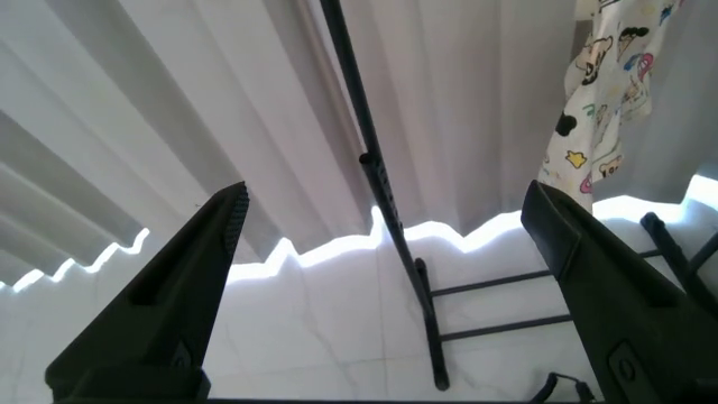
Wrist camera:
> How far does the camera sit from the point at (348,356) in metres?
Depth: 1.16 metres.
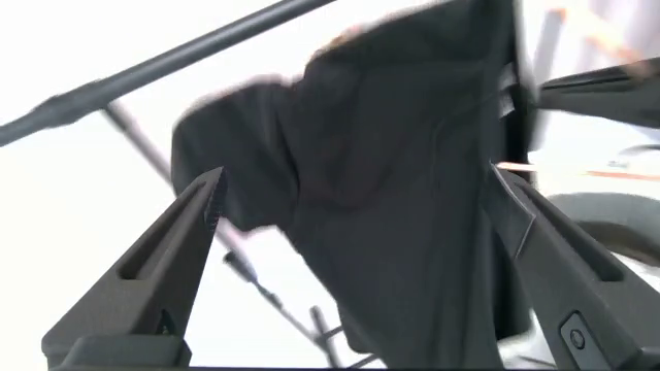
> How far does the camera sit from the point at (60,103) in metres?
Depth: 0.38 metres.
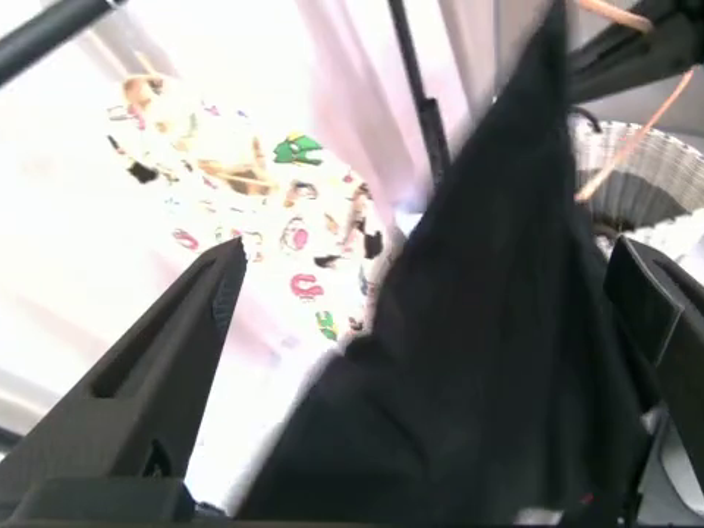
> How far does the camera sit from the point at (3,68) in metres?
Depth: 0.38 metres.
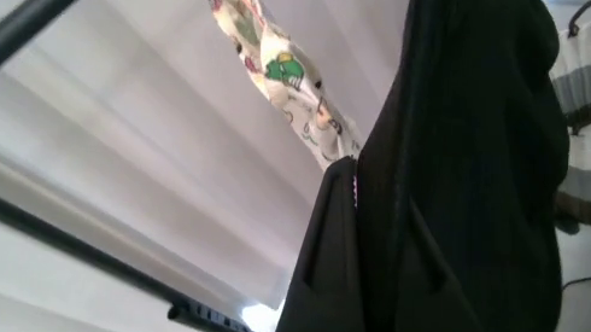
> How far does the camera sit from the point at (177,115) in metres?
Depth: 0.96 metres.
